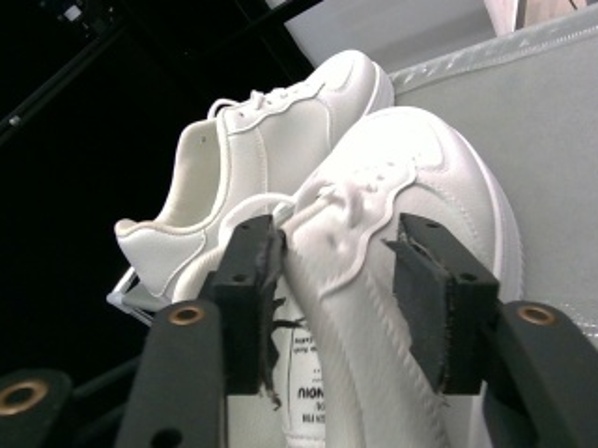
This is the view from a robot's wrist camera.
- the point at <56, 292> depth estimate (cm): 107.4
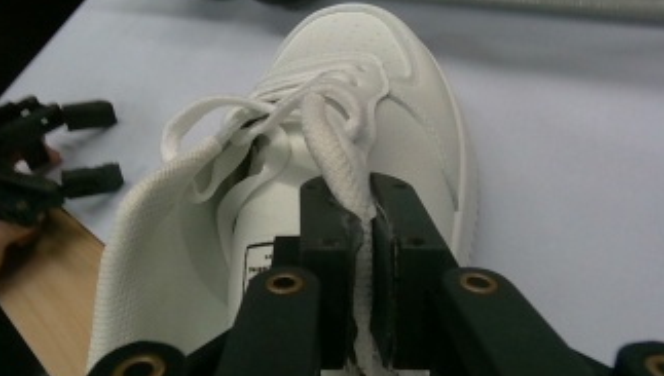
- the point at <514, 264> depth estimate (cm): 20.0
